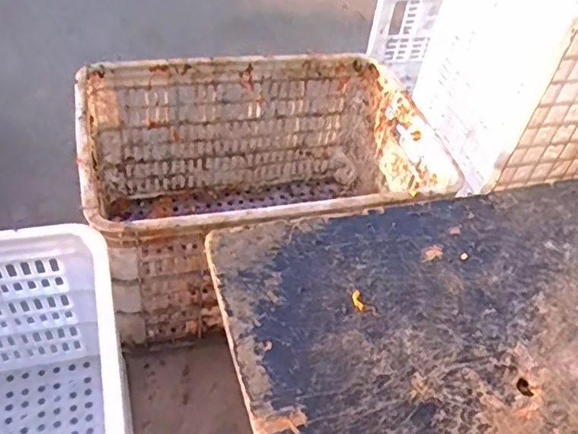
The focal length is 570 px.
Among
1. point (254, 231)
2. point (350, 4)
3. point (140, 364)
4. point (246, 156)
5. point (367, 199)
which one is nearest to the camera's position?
point (254, 231)

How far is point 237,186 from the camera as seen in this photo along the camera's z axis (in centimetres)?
116.5

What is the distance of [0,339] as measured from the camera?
31.15 inches

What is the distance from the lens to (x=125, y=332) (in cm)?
86.8

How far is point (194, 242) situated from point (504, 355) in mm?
394

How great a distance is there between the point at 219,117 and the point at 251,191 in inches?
7.96

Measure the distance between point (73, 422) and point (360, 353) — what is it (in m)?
0.45

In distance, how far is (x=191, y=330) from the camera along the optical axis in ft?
2.96

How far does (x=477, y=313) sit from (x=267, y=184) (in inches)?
24.42

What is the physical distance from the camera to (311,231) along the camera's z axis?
70.3cm

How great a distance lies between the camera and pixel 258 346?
0.59 meters

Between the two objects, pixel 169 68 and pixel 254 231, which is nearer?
pixel 254 231

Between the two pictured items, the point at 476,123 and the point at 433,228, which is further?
the point at 476,123

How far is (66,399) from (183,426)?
0.565 feet

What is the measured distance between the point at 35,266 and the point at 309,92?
0.58 meters

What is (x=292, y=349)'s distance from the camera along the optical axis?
0.59 m

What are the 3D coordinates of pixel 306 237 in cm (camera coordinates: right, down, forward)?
(2.2, 2.4, 69.4)

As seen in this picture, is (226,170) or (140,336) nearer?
(140,336)

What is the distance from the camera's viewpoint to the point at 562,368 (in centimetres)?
62.4

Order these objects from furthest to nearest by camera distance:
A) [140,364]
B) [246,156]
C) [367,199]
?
[246,156], [140,364], [367,199]

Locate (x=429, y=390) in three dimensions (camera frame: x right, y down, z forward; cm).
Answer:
(14.3, 17.7, 58.2)

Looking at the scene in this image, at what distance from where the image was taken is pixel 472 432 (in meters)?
0.56

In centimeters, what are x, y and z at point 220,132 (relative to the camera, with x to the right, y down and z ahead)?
(-12.6, -15.5, 105.8)
